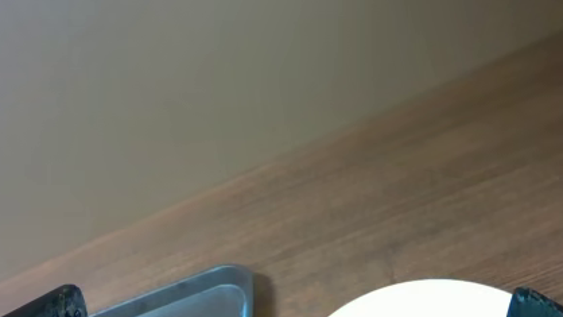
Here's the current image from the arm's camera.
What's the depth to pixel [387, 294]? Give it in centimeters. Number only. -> 28.9
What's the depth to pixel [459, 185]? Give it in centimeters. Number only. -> 40.8
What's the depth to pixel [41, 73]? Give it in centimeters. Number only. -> 56.0
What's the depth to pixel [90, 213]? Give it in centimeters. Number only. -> 64.8
